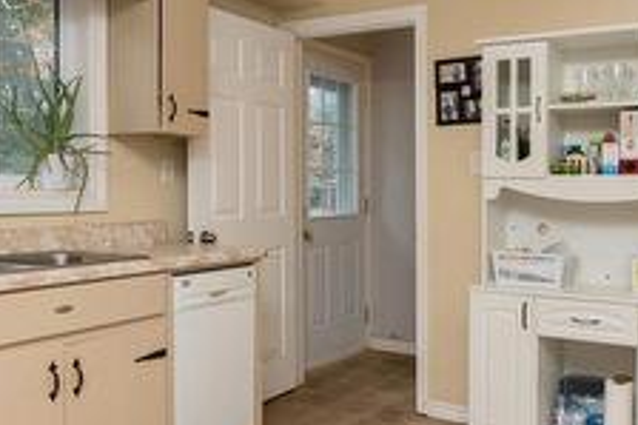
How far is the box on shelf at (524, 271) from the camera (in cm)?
300.2
